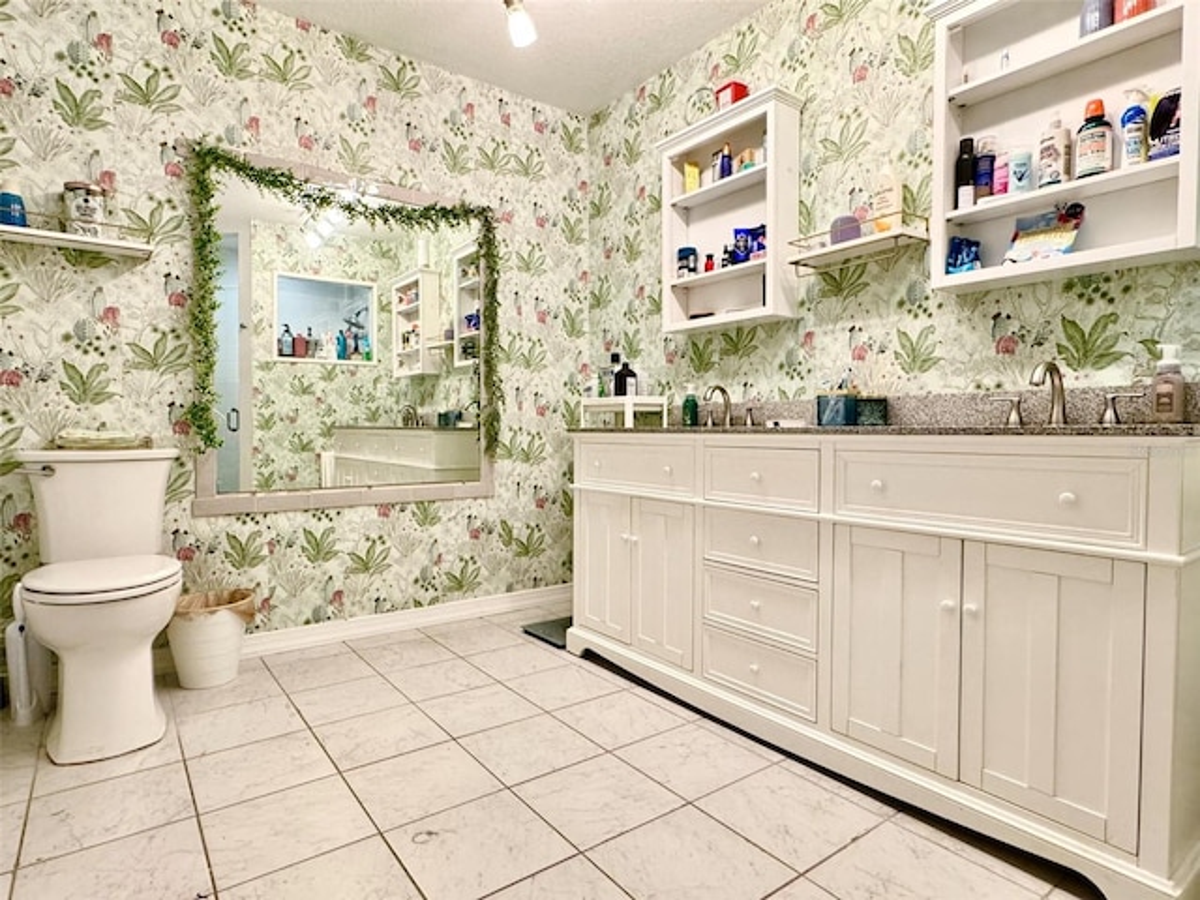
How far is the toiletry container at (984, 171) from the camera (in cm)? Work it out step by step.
Opposite edges: (986, 135), (985, 197)
Actual size ≈ 18.4 cm
Size in the image = √((986 - 985)² + (197 - 135)²) = 62 px
Focal length ≈ 680 px
Depth = focal length × actual size / size in the image = 680 × 18.4 / 62 = 201.8 cm
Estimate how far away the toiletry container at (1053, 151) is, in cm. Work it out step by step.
Opposite edges: (1057, 114), (1055, 184)
Actual size ≈ 19.2 cm
Size in the image = √((1057 - 1055)² + (184 - 114)²) = 70 px
Depth = focal length × actual size / size in the image = 680 × 19.2 / 70 = 186.5 cm
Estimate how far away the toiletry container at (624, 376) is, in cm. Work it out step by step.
Opposite edges: (624, 360), (624, 396)
Actual size ≈ 17.3 cm
Size in the image = 396 - 360 = 36 px
Depth = focal length × actual size / size in the image = 680 × 17.3 / 36 = 326.8 cm
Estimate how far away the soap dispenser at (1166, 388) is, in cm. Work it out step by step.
Opposite edges: (1168, 344), (1168, 423)
Actual size ≈ 18.9 cm
Size in the image = 423 - 344 = 79 px
Depth = focal length × actual size / size in the image = 680 × 18.9 / 79 = 162.7 cm
